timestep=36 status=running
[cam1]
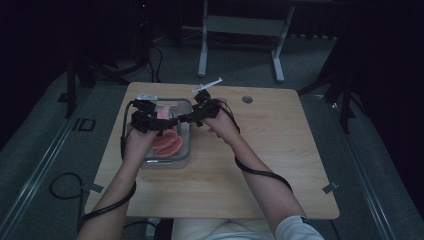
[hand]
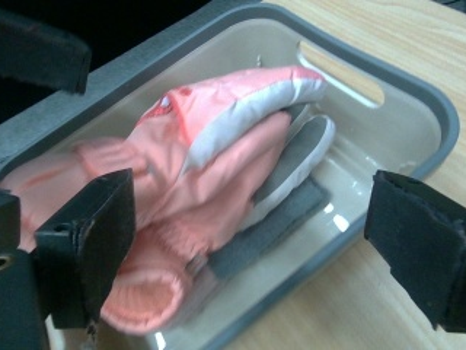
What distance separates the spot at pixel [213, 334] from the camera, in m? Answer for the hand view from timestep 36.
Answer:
0.219 m
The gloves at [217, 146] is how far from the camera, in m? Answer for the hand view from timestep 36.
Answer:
0.169 m
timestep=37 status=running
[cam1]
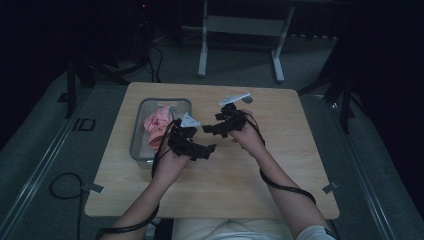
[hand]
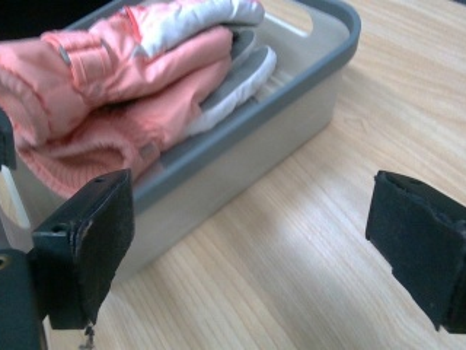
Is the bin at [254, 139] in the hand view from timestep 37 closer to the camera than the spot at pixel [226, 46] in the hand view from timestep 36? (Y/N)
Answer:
Y
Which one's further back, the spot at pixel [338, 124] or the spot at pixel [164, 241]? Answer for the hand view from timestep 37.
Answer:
The spot at pixel [338, 124]
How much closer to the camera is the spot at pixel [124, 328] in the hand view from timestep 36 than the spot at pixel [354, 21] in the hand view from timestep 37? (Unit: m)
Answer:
0.042 m
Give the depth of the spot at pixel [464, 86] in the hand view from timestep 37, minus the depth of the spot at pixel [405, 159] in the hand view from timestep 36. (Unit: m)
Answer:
0.055 m
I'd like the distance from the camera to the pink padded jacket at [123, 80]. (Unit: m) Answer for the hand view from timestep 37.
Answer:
0.193 m
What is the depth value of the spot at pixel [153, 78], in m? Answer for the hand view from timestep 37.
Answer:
0.200 m
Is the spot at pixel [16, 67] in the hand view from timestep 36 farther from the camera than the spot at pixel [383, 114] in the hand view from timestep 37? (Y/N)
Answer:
N
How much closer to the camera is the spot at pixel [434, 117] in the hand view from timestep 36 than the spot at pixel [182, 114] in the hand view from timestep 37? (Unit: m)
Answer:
0.038 m
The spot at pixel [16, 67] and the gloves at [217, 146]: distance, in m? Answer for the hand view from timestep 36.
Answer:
0.097 m
